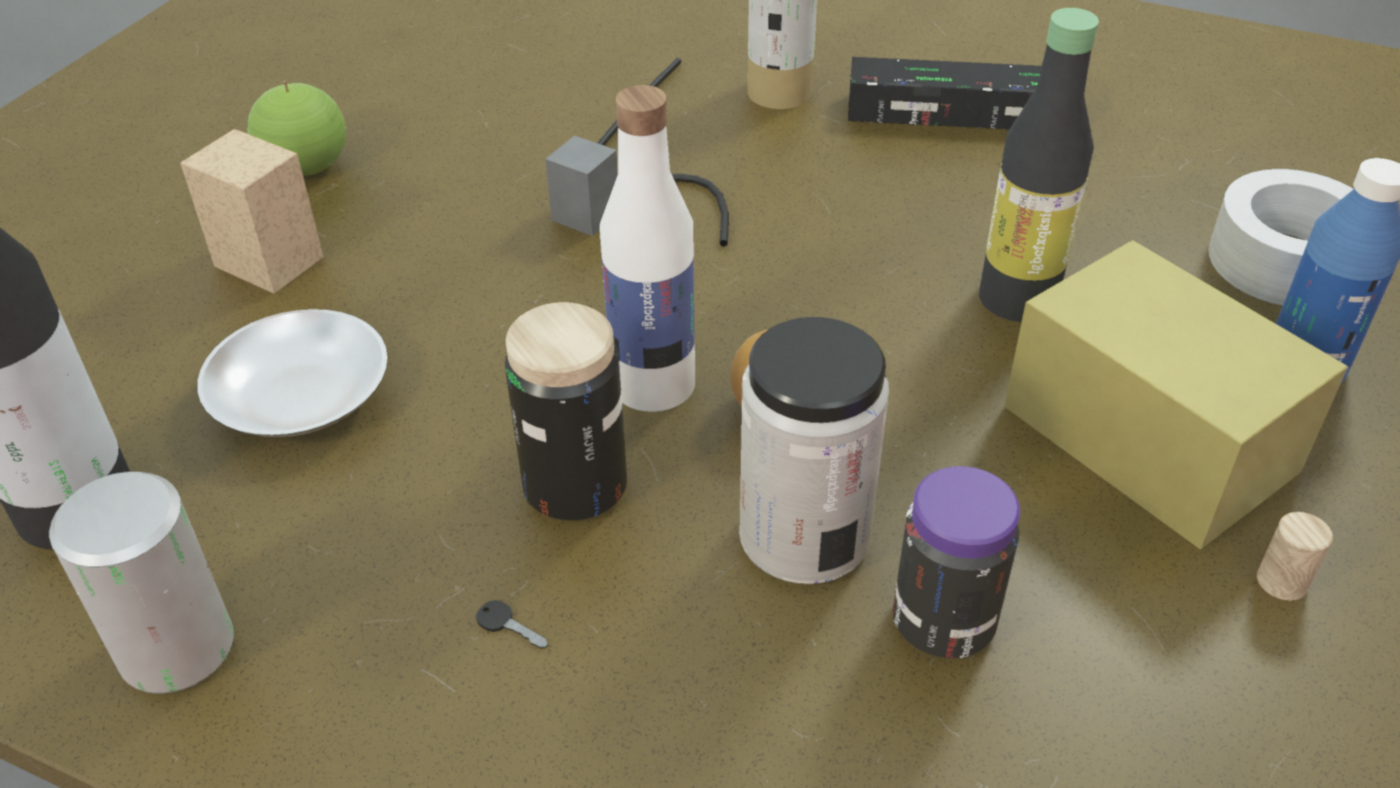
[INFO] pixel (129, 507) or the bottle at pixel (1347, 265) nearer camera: Pixel (129, 507)
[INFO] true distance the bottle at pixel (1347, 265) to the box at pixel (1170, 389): 0.18m
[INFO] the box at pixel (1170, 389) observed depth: 0.80m
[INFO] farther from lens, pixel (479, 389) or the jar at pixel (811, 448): Pixel (479, 389)
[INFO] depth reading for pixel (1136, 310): 0.85m
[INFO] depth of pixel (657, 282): 0.85m
